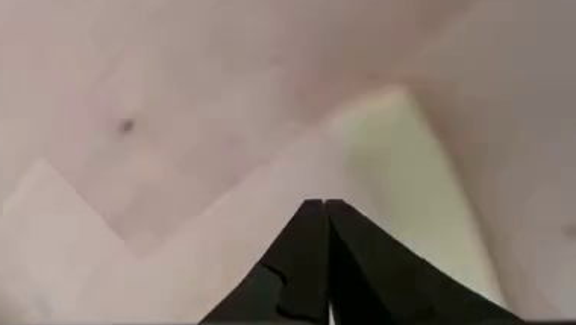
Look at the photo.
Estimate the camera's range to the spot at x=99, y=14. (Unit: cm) The spot at x=99, y=14 appears at a camera distance of 12 centimeters.
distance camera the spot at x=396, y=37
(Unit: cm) From where the picture was taken, the spot at x=396, y=37 is about 10 centimeters away.
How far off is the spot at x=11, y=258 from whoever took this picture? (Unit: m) Relative to the camera, the spot at x=11, y=258 sits at a depth of 0.18 meters.
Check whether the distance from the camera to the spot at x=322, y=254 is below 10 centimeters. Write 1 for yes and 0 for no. 1
